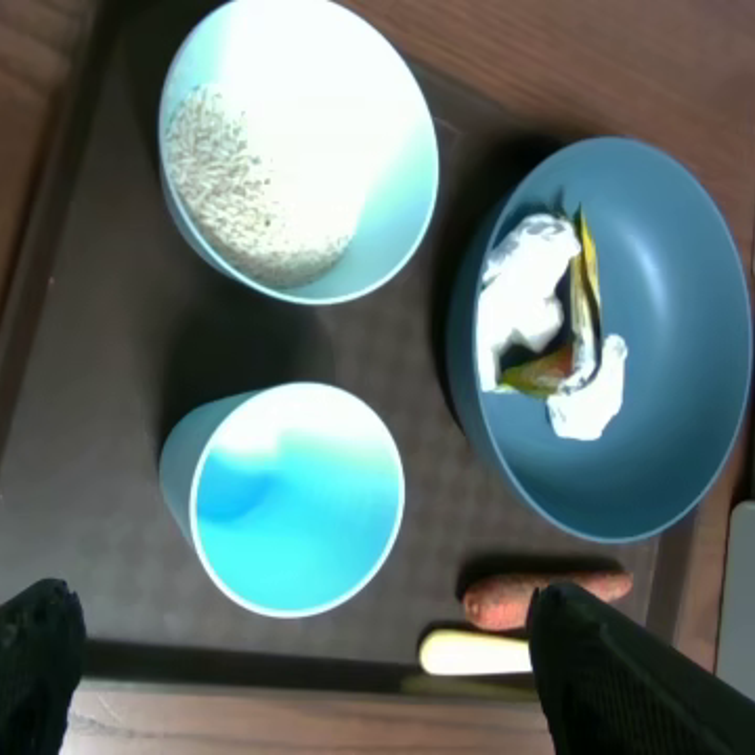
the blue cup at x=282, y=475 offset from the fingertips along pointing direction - 18.0cm
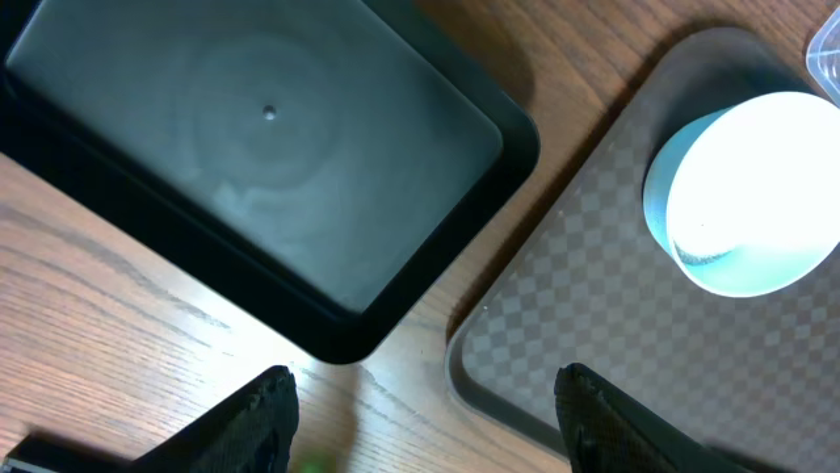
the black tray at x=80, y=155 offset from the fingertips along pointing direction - 17.1cm
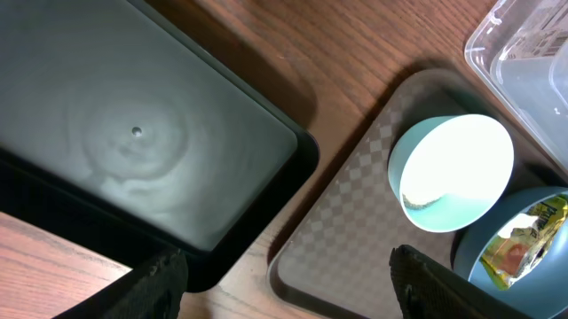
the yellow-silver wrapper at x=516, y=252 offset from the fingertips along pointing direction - 17.3cm
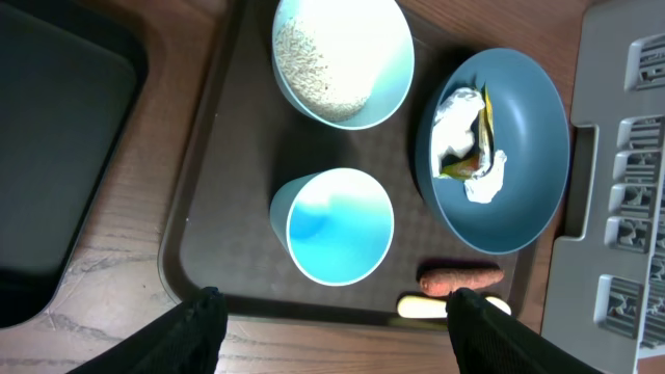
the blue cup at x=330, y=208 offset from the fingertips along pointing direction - 18.6cm
